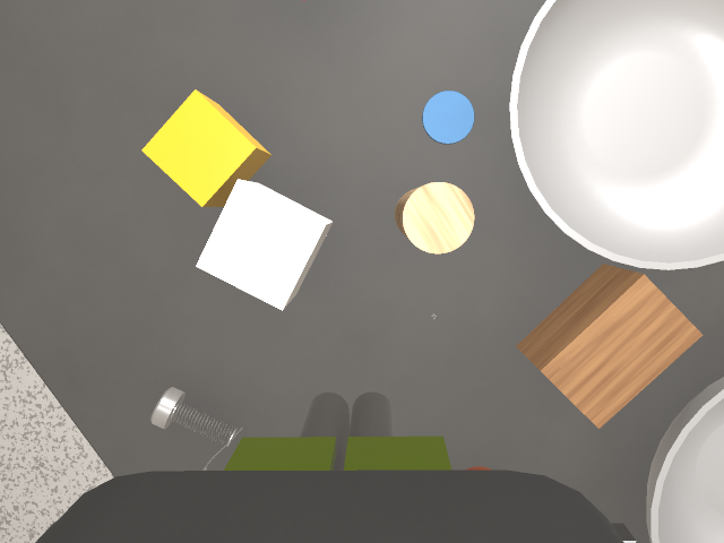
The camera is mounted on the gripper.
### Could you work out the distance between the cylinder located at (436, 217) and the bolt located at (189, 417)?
Approximately 6.2 inches

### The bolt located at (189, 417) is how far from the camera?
Approximately 10.1 inches

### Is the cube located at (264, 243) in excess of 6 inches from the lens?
Yes

